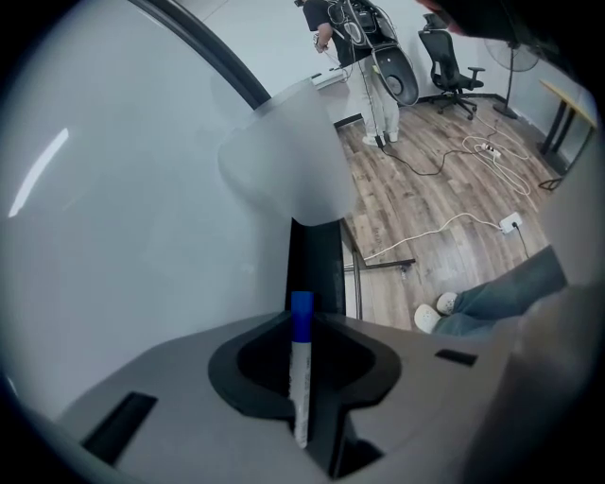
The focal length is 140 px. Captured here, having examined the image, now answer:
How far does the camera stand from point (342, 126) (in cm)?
172.2

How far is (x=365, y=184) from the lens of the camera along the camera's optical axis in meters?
1.157

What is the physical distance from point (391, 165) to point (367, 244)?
0.796 meters

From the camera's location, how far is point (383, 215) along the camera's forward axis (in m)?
0.978

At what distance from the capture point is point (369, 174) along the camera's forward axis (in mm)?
1173

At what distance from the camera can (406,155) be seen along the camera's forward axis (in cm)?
102.7

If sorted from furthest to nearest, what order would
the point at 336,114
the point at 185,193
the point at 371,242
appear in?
the point at 336,114 → the point at 371,242 → the point at 185,193

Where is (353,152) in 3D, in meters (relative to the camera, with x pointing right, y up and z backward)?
(0.573, 1.003, -1.391)

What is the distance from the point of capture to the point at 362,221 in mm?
1051

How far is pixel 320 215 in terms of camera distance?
0.439ft

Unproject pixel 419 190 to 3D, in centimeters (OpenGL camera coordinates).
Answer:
(90.5, 40.1, -88.3)

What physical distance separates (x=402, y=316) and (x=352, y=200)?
931mm

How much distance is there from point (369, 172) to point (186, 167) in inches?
57.11

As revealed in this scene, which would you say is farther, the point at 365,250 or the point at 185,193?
the point at 365,250

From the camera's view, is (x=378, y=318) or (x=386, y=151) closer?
(x=378, y=318)

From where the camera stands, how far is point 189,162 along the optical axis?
0.065 m

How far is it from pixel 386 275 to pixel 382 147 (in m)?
1.260
